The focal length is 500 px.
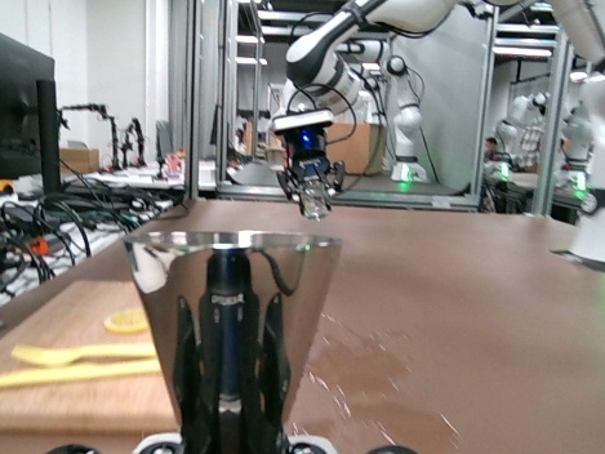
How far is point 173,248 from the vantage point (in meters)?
0.096

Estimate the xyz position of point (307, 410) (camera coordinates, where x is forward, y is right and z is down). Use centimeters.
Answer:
(41.0, 0.4, 15.1)

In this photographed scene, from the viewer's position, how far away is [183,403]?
101mm

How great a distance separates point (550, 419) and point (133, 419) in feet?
1.100

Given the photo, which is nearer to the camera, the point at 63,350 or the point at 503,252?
the point at 63,350

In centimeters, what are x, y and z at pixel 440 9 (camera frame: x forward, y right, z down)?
(92.4, 25.0, -39.7)

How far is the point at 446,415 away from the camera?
418 mm

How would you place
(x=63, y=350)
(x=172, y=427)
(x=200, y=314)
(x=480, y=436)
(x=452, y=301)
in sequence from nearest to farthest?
(x=200, y=314) < (x=172, y=427) < (x=480, y=436) < (x=63, y=350) < (x=452, y=301)

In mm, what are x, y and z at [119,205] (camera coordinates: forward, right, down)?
(1293, -485, -56)

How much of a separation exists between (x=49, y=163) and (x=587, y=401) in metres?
1.125

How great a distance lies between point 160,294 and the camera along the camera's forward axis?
0.098m

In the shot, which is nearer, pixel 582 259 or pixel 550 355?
pixel 550 355

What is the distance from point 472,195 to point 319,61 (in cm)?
160.3

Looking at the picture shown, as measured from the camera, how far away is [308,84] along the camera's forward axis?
92.8 centimetres

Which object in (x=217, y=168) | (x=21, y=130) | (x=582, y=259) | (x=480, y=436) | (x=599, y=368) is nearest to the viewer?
(x=480, y=436)

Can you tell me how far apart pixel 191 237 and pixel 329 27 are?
89.1 cm

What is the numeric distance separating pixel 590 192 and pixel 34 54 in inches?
49.67

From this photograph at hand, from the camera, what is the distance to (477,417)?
1.376 ft

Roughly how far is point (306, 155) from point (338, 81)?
0.601 feet

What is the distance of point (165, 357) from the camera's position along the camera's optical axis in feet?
0.333

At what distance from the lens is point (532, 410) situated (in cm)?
43.6

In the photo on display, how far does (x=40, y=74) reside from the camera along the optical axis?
46.88 inches
